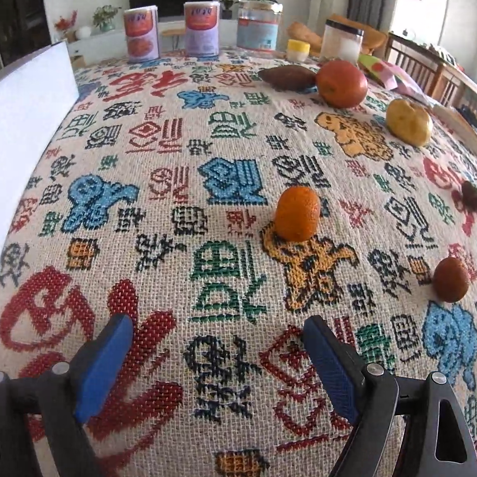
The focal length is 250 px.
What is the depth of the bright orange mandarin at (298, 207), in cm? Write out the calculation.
Physical size: about 3.1 cm
Opposite edges: (291, 241), (303, 186)
Size in pixels = sqrt((303 - 291)^2 + (241 - 186)^2) = 56 px
Distance = focal length * physical size / size in pixels = 250 * 3.1 / 56 = 13.8 cm
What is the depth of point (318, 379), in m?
0.103
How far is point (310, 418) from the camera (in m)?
0.093
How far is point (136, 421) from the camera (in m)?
0.092
